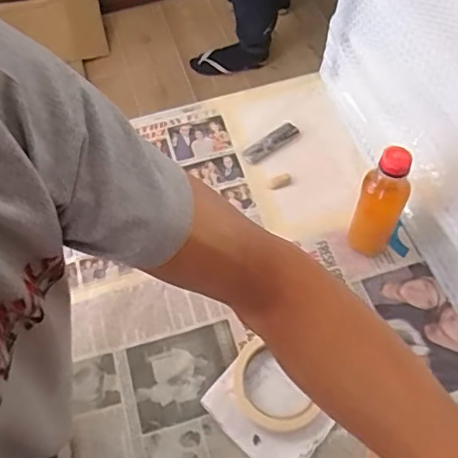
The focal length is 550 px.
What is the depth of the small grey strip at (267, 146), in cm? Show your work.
Edge pixels: (246, 160), (296, 127)
Actual size ~ 8.7 cm
Size in the image = sqrt((296 - 246)**2 + (160 - 127)**2) = 60 px
Distance = focal length * actual size / size in the image = 550 * 8.7 / 60 = 79.8 cm
